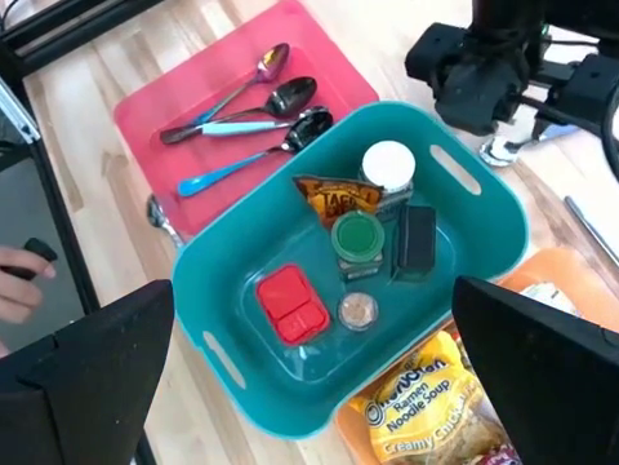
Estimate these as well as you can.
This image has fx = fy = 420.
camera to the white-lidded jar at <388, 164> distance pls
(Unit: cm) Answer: It's roughly 37.1 cm from the lens.
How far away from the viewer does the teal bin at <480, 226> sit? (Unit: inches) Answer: 15.3 in, roughly.
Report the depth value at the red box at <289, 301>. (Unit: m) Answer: Depth: 0.372 m.
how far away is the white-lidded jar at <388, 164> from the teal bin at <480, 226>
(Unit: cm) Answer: Around 10.3 cm, point to point.
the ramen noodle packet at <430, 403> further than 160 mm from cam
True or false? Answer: True
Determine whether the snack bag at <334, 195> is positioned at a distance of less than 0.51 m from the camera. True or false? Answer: True
